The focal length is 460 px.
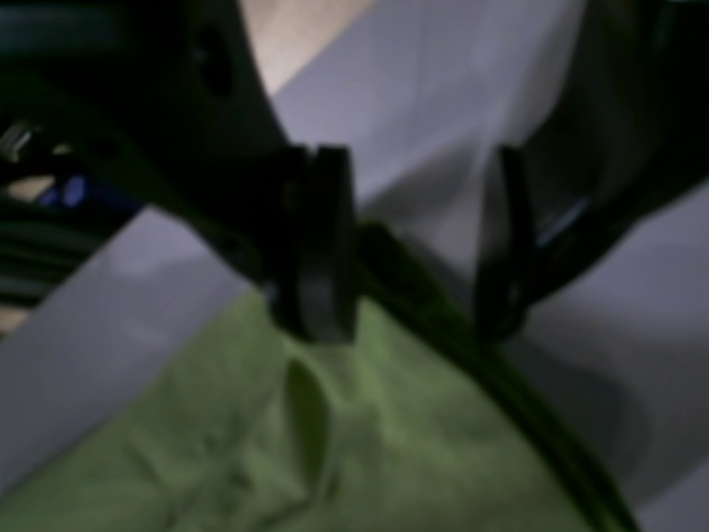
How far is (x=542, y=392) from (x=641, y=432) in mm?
24

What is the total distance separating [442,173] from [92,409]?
0.182 meters

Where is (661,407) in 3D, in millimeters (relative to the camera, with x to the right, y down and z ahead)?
(74, 35, 107)

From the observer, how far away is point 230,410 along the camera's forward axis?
17.6cm

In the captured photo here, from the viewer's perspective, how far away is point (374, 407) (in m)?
0.137

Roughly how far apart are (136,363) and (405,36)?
0.568 ft

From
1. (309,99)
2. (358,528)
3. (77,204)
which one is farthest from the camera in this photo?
(77,204)

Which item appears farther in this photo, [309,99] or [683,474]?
[309,99]

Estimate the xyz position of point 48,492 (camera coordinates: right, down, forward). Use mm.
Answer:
(-121, 91, 208)

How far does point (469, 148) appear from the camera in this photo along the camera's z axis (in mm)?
151

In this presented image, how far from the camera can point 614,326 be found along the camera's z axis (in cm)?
11.7

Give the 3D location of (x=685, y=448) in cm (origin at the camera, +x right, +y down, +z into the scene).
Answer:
(7.7, 4.3, 10.3)

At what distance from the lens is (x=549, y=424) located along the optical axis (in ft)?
0.374

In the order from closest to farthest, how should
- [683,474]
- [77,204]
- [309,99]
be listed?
[683,474]
[309,99]
[77,204]

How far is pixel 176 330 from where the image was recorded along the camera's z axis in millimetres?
207

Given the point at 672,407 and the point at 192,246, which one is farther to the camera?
the point at 192,246

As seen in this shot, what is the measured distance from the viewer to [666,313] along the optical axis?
11.1cm

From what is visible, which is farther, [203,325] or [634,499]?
[203,325]

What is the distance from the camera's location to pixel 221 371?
0.581ft

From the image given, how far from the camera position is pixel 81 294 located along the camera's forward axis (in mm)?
246

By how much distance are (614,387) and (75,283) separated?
24.4 centimetres

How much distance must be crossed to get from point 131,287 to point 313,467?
131 millimetres

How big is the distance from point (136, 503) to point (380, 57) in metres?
0.191
